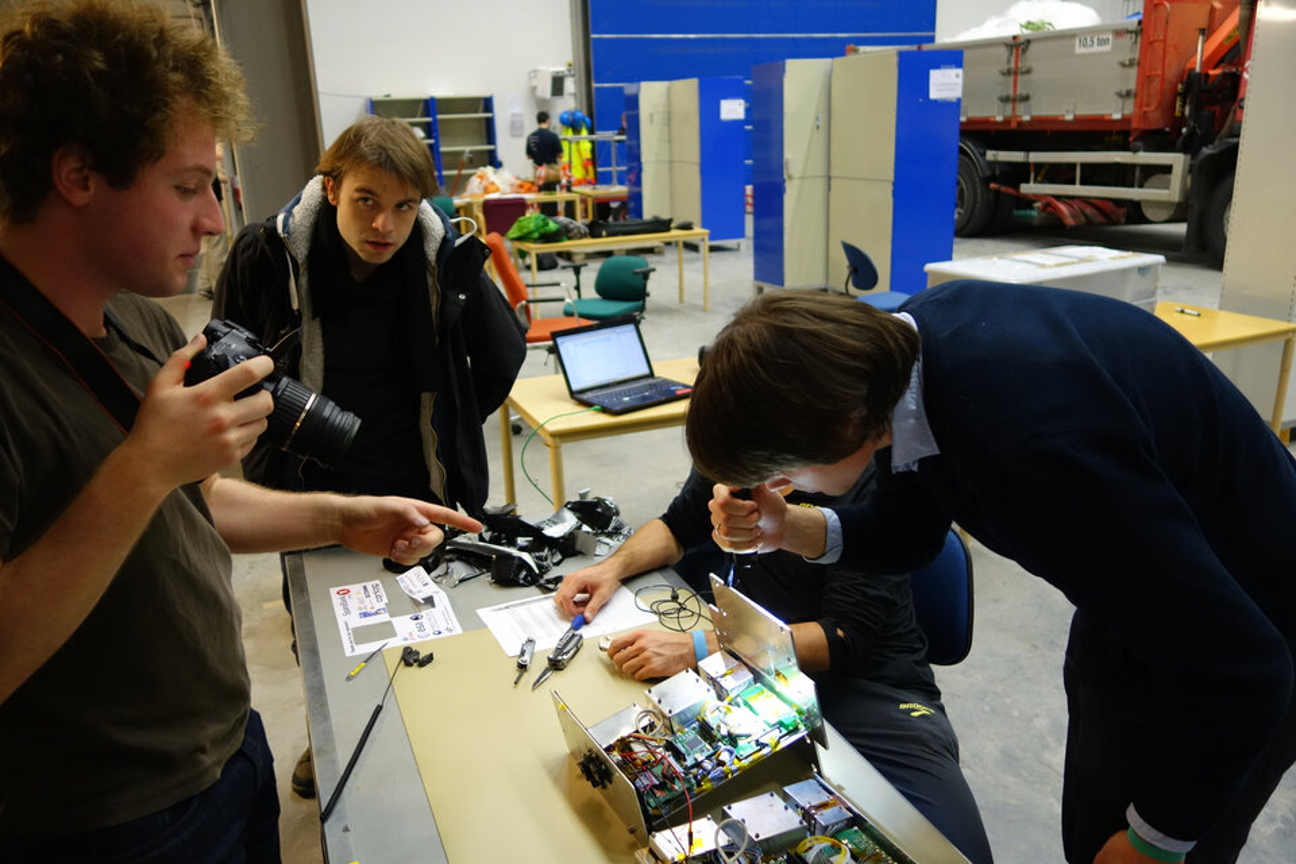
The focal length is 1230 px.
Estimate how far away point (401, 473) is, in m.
2.214
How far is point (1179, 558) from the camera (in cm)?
125.2
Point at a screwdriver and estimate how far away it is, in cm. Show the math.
Pixel: (740, 558)
Endpoints: (732, 586), (744, 489)
Apparent size = sqrt((744 - 732)^2 + (586 - 489)^2) = 98 px
Actual size: about 16.6 cm
Depth = focal length * actual size / apparent size = 1230 * 16.6 / 98 = 208.3 cm
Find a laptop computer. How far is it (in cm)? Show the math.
Pixel: (612, 367)
Endpoints: (554, 336), (685, 398)
Apparent size = sqrt((685 - 554)^2 + (398 - 336)^2) = 145 px
Actual size: about 34.5 cm
Depth = focal length * actual size / apparent size = 1230 * 34.5 / 145 = 292.7 cm
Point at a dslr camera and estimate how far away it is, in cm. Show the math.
Pixel: (290, 397)
Endpoints: (203, 334), (346, 451)
Apparent size = sqrt((346 - 203)^2 + (451 - 334)^2) = 185 px
Actual size: about 20.7 cm
Depth = focal length * actual size / apparent size = 1230 * 20.7 / 185 = 137.6 cm
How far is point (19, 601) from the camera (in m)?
1.149
